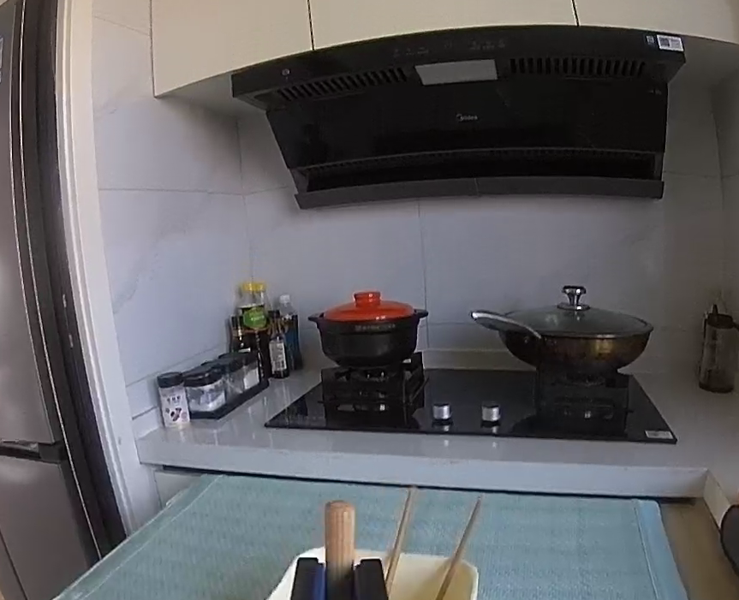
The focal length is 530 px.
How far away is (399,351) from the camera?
1060 millimetres

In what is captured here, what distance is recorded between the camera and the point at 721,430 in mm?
777

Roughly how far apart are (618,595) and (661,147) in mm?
916

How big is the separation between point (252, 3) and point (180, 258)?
58.9cm

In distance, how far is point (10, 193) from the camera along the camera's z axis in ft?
2.885

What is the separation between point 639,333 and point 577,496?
33.3 cm

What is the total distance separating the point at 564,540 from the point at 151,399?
0.808 m

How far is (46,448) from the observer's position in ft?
3.087

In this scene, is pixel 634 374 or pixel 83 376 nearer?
pixel 83 376

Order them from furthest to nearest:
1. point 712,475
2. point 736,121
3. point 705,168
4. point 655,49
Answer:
point 705,168
point 736,121
point 655,49
point 712,475

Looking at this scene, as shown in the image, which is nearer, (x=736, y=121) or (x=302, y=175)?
(x=736, y=121)

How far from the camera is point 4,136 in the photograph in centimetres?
87.2

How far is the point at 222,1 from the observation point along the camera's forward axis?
38.40 inches

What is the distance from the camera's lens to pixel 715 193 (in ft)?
3.543

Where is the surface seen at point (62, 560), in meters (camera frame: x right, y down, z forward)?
(-0.739, 0.583, 0.986)

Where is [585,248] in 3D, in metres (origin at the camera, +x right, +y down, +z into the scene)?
(0.515, -0.145, 1.199)

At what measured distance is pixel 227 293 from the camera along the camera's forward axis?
131.1cm

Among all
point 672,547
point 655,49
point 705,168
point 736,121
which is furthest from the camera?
point 705,168

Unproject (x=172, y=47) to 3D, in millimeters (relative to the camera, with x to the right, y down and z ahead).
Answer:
(-410, -587, 1019)

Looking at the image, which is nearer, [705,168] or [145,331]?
[145,331]

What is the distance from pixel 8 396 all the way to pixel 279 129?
856mm

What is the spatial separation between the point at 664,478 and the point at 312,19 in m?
1.002

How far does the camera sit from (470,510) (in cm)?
69.3
